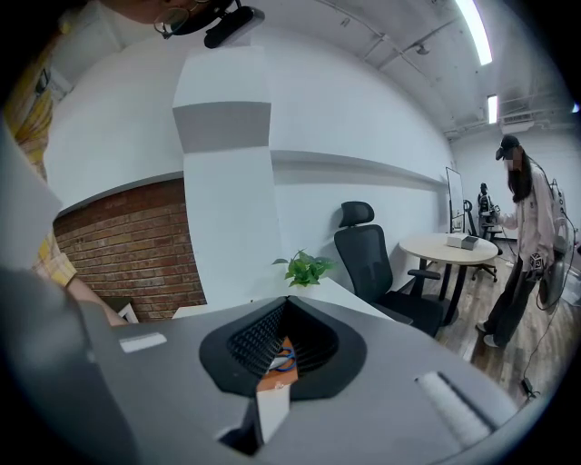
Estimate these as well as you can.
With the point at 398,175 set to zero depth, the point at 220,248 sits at -654mm.
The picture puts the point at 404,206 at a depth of 1279mm.
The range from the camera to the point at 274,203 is 632mm.
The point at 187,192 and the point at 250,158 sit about 321mm from each other.
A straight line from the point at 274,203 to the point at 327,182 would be 495mm long.
